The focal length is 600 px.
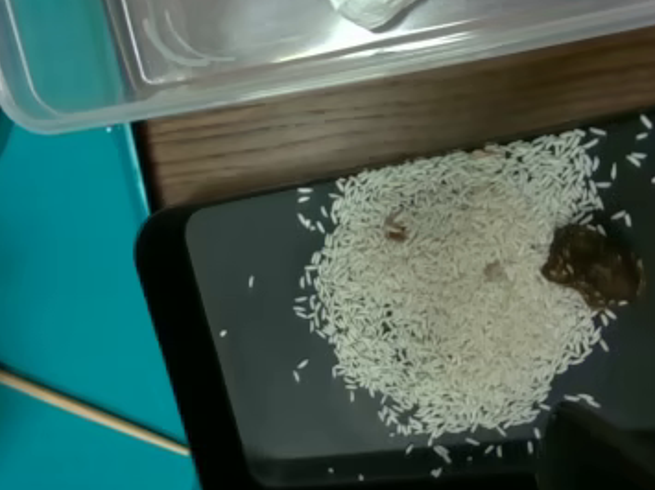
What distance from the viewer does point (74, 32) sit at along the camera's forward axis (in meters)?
0.239

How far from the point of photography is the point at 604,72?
0.267 meters

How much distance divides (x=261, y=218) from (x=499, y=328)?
12.7cm

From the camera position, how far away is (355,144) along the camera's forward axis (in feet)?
0.948

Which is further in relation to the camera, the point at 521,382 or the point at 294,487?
the point at 294,487

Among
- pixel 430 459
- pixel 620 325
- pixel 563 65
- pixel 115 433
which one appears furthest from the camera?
pixel 115 433

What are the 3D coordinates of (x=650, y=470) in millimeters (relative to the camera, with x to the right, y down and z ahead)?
(38, 27, 76)

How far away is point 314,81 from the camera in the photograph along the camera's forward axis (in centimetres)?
27.1

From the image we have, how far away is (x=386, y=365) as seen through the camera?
12.33 inches

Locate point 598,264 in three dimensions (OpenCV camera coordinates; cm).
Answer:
(11.3, 0.8, 26.5)

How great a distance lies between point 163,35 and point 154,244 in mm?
103

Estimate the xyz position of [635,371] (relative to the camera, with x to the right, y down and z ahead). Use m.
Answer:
(0.142, 0.058, 0.297)

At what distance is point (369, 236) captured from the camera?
29.6cm

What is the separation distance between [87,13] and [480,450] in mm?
287

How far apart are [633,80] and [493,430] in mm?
177

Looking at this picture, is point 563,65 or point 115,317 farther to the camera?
point 115,317

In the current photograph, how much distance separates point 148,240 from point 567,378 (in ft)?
0.690

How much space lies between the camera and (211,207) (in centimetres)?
30.3

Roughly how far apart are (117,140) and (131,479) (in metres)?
0.205

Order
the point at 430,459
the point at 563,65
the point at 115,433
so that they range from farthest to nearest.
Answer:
1. the point at 115,433
2. the point at 430,459
3. the point at 563,65

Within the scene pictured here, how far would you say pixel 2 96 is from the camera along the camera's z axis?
0.635ft

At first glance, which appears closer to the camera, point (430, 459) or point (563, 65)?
point (563, 65)

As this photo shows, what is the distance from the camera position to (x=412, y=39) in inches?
10.70
